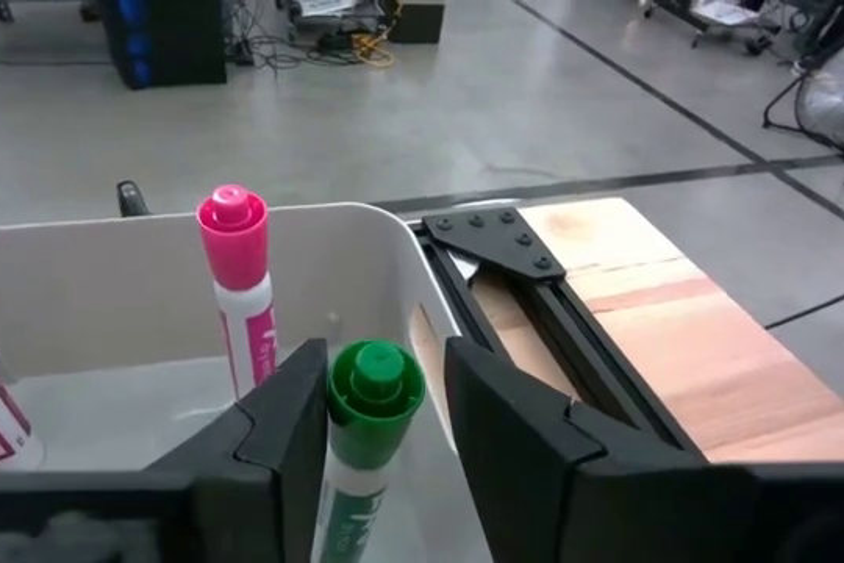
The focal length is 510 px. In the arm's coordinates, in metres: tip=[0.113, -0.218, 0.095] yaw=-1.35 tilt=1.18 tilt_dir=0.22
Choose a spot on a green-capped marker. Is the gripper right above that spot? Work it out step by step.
Green-capped marker: pixel (377, 380)
Going straight down, the gripper lands at: (374, 541)
Error right in the picture ≈ -0.005 m
Error up in the picture ≈ -0.012 m, ignoring height (the point only appears above the landing spot because of the viewpoint)
Picture right, in the arm's axes = (cos(yaw), sin(yaw)) = (cos(-1.35), sin(-1.35)) = (0.219, -0.976)
Picture up, in the arm's axes = (-sin(yaw), cos(yaw)) = (0.976, 0.219)
Move = error right · picture right + error up · picture up = -0.005 · (0.219, -0.976) + (-0.012) · (0.976, 0.219) = (-0.013, 0.002) m
Goal = tip + move = (0.113, -0.218) + (-0.013, 0.002) = (0.100, -0.216) m
Distance to move = √((-0.013)² + 0.002²) = 0.013 m
Lined up (within 0.02 m)? 0.013 < 0.02, so yes
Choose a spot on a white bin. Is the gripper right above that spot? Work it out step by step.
White bin: pixel (82, 296)
Going straight down, the gripper lands at: (374, 541)
Error right in the picture ≈ -0.115 m
Error up in the picture ≈ 0.073 m
Picture right, in the arm's axes = (cos(yaw), sin(yaw)) = (cos(-1.35), sin(-1.35)) = (0.219, -0.976)
Picture up, in the arm's axes = (-sin(yaw), cos(yaw)) = (0.976, 0.219)
Move = error right · picture right + error up · picture up = -0.115 · (0.219, -0.976) + 0.073 · (0.976, 0.219) = (0.046, 0.128) m
Goal = tip + move = (0.113, -0.218) + (0.046, 0.128) = (0.159, -0.090) m
Distance to move = √(0.046² + 0.128²) = 0.136 m
Lined up (within 0.02 m)? 0.136 ≥ 0.02, so no
